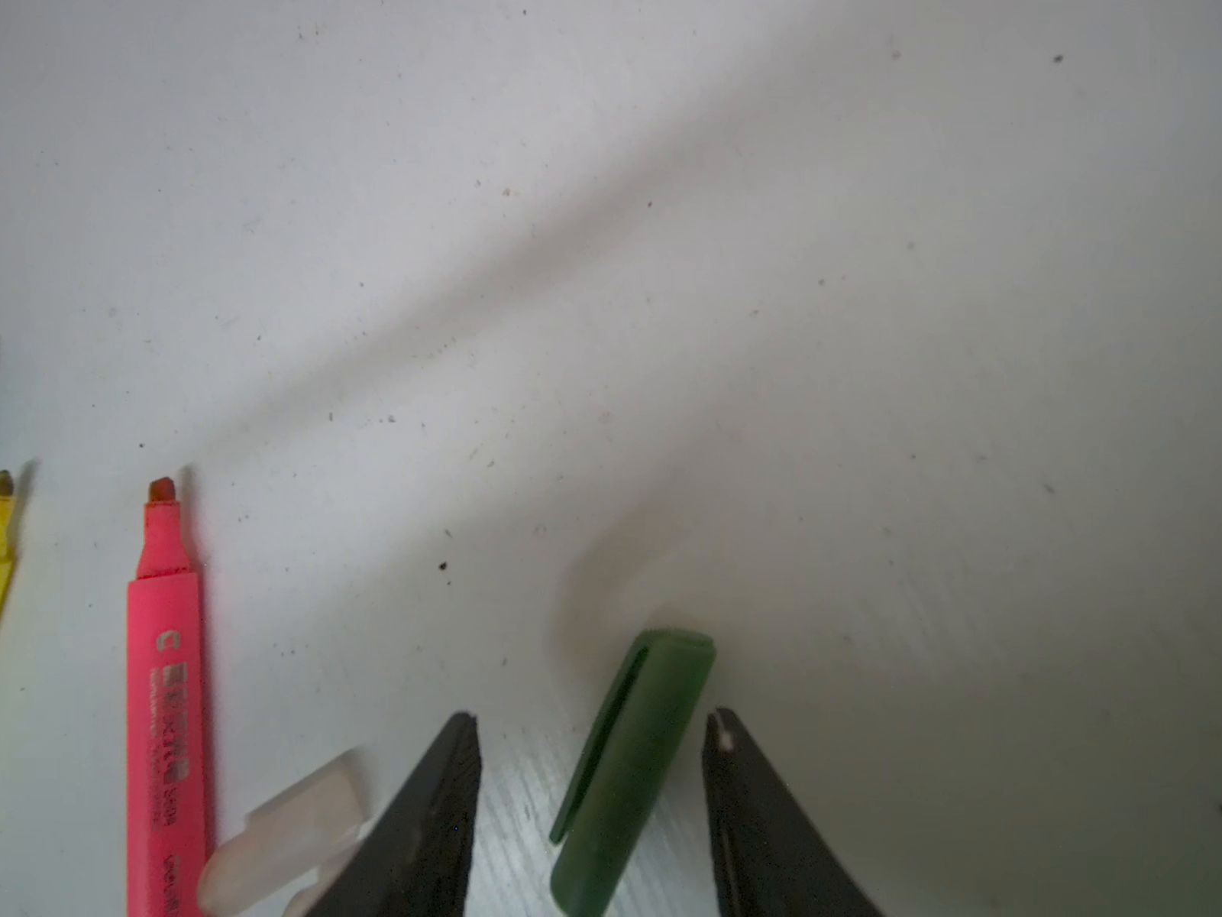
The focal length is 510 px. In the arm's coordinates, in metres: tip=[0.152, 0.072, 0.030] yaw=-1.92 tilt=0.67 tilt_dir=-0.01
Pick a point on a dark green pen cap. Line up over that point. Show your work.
Dark green pen cap: at (633, 763)
Spot straight below the gripper: (609, 704)
Gap right in the image ≈ 0.006 m
Gap up in the image ≈ -0.008 m
Image right, in the arm's axes = (cos(yaw), sin(yaw)) = (cos(-1.92), sin(-1.92)) = (-0.342, -0.940)
Image up, in the arm's axes = (-sin(yaw), cos(yaw)) = (0.940, -0.342)
Move = gap right * image right + gap up * image up = 0.006 * (-0.342, -0.940) + (-0.008) * (0.940, -0.342) = (-0.010, -0.003) m
New position = tip + move = (0.152, 0.072) + (-0.010, -0.003) = (0.142, 0.069) m
Distance to move = sqrt((-0.010)^2 + (-0.003)^2) = 0.010 m
Already lined up (within 0.02 m)? 0.010 < 0.02, so yes
